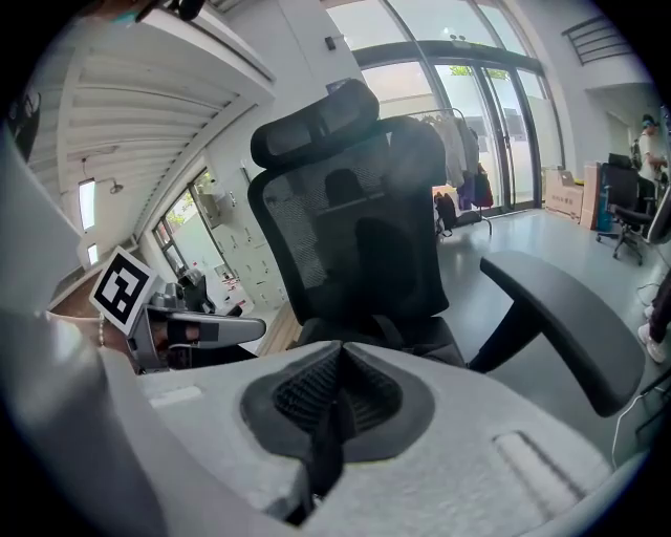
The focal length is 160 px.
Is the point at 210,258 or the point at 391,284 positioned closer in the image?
the point at 391,284

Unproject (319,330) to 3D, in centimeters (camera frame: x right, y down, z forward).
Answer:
(-4.2, 14.8, 32.6)

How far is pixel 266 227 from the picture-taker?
0.463m

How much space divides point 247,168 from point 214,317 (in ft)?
6.134

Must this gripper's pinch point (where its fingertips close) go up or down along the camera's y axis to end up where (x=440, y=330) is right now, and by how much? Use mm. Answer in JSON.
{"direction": "down", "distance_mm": 144}

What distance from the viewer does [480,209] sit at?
165.1cm

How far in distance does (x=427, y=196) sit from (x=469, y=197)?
200.1 centimetres

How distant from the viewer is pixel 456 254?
1.561 m

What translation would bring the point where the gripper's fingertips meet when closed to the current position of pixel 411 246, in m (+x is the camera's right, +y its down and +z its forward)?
(0.185, -0.091, 0.261)

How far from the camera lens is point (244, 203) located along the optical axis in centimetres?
157.3

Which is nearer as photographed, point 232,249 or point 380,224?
point 380,224

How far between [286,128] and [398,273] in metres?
0.508

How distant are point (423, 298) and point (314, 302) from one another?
32.8 centimetres

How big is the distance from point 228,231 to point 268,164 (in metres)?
1.818

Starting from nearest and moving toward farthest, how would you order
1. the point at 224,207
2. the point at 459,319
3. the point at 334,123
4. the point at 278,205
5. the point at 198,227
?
the point at 334,123 < the point at 278,205 < the point at 459,319 < the point at 224,207 < the point at 198,227

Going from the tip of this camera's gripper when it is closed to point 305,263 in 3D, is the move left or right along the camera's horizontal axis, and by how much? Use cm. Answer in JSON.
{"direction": "left", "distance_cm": 9.2}

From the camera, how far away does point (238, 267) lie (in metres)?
1.987

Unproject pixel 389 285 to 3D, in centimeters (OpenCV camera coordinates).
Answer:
(13.7, 6.3, 41.7)

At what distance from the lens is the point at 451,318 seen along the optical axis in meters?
1.083

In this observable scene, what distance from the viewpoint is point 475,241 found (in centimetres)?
155.9

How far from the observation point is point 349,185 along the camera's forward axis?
37.1cm

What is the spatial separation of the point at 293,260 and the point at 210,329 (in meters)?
0.348

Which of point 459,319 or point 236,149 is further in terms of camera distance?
point 236,149

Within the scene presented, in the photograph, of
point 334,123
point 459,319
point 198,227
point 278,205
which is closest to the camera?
point 334,123

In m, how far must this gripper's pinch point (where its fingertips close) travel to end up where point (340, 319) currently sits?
0.411

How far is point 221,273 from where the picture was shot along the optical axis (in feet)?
9.893

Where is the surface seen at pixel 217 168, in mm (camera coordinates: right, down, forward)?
(-1777, -1384, 1788)
